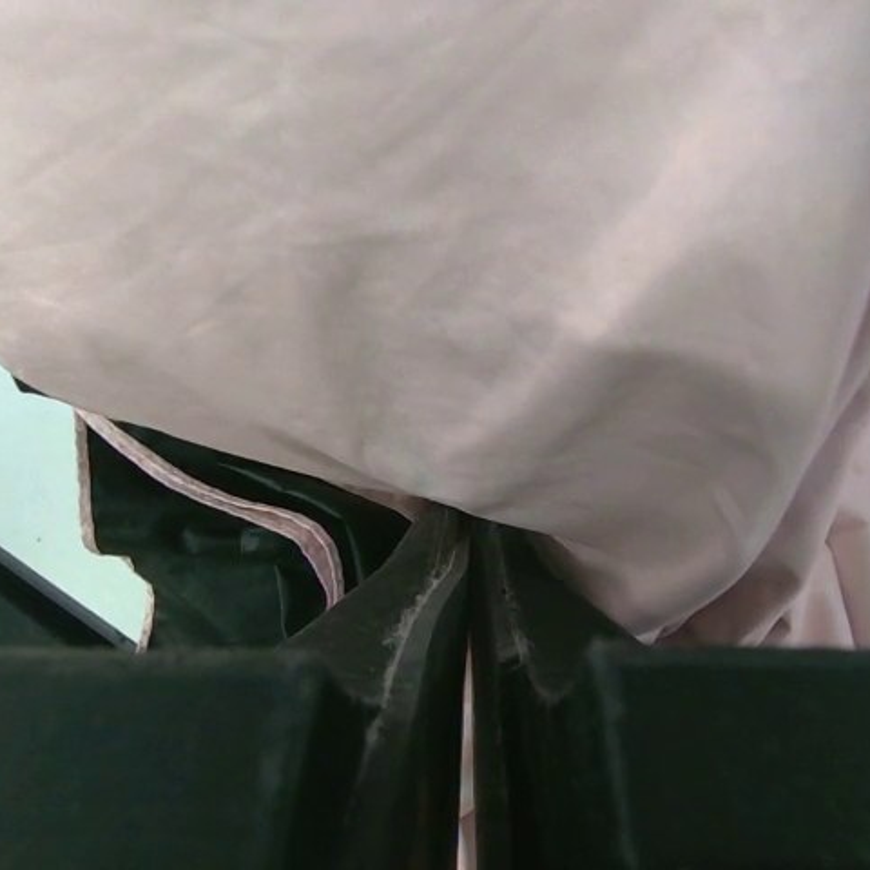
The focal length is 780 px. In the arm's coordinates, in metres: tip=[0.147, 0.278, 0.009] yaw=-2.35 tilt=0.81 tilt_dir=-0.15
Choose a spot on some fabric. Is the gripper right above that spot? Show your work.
Fabric: pixel (483, 258)
Spot straight below the gripper: (495, 514)
Offset right in the picture ≈ 0.026 m
Offset up in the picture ≈ 0.051 m
Picture right, in the arm's axes = (cos(yaw), sin(yaw)) = (cos(-2.35), sin(-2.35)) = (-0.703, -0.711)
Picture up, in the arm's axes = (-sin(yaw), cos(yaw)) = (0.711, -0.703)
Move = offset right * picture right + offset up * picture up = 0.026 * (-0.703, -0.711) + 0.051 * (0.711, -0.703) = (0.018, -0.054) m
New position = tip + move = (0.147, 0.278) + (0.018, -0.054) = (0.165, 0.224) m
Length of the move = sqrt(0.018^2 + (-0.054)^2) = 0.057 m
Lined up (within 0.02 m)? 0.057 >= 0.02, so no
